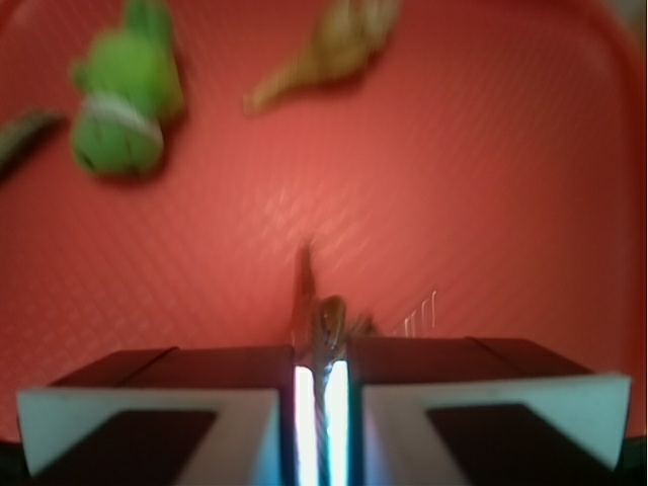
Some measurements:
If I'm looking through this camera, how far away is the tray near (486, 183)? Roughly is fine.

~16 centimetres

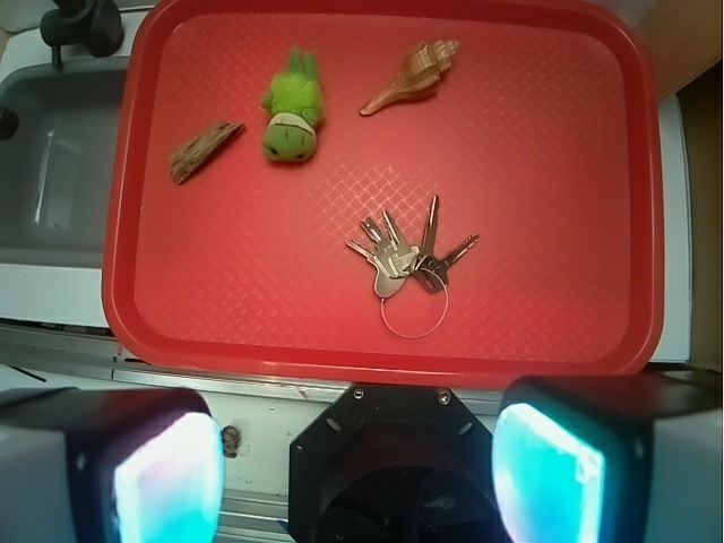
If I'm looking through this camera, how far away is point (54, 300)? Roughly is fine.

~29 centimetres

